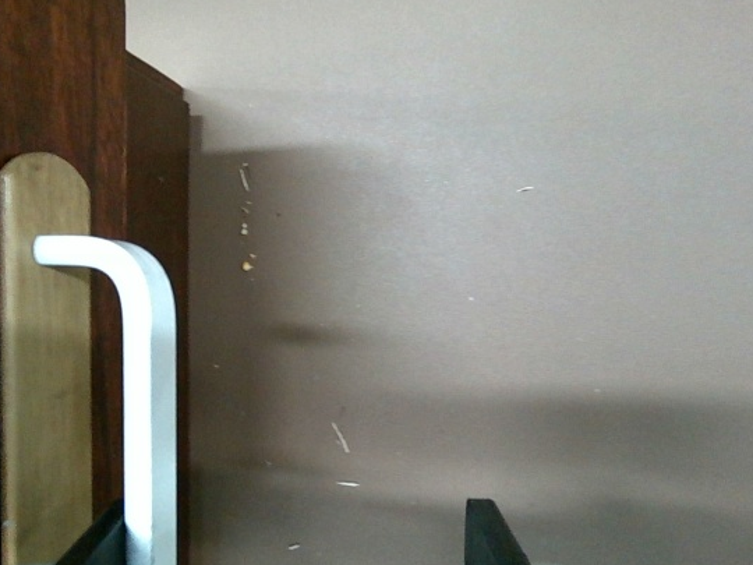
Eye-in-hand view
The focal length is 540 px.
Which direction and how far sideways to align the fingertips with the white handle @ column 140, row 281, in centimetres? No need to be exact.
4 centimetres left
